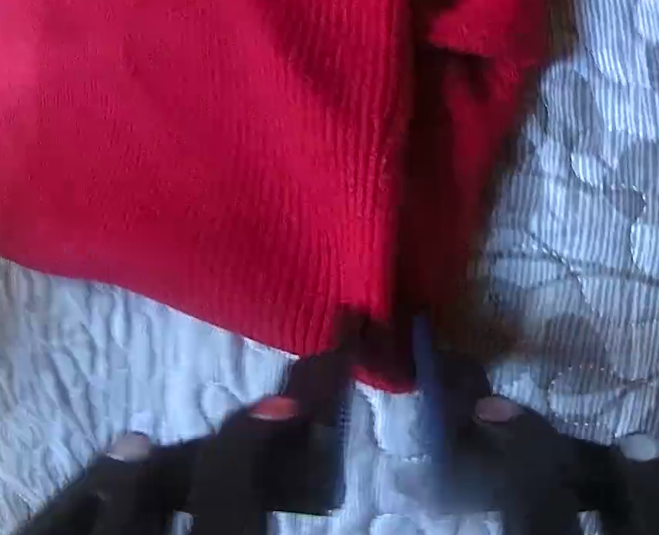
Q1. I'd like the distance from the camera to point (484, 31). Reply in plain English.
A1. It's 11.0 centimeters away.

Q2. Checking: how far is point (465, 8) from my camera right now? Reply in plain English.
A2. 11.1 centimeters.

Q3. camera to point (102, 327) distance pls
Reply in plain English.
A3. Point (102, 327) sits about 20.0 centimeters away.

